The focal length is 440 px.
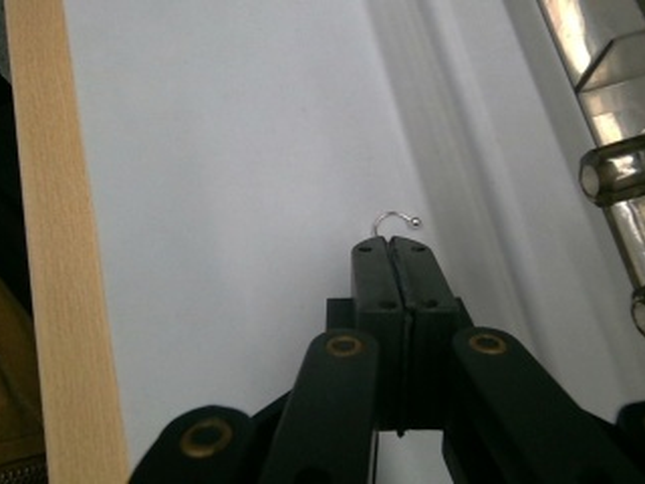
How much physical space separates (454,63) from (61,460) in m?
0.17

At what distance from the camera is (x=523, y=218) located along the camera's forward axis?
0.12m

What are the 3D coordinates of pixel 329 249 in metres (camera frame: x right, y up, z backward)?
(0.002, -0.002, -0.121)

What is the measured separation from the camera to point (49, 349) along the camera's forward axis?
0.14 metres

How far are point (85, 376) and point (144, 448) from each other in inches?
1.52

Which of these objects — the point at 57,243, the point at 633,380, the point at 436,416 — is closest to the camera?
the point at 436,416

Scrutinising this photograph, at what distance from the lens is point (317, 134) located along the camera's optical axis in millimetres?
129

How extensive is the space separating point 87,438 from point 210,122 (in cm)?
10.2

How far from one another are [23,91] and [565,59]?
0.18 metres

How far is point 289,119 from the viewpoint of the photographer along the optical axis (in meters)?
0.13

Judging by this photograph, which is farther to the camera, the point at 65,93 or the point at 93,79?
the point at 65,93

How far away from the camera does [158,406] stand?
0.381 feet

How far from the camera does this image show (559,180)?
0.12 metres

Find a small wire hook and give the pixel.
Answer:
[416,222]

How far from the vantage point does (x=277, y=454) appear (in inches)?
1.98

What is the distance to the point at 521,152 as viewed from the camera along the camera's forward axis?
122 mm

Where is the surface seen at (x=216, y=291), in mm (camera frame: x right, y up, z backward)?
(-28, -13, -121)

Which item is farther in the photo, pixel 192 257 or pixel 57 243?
pixel 57 243
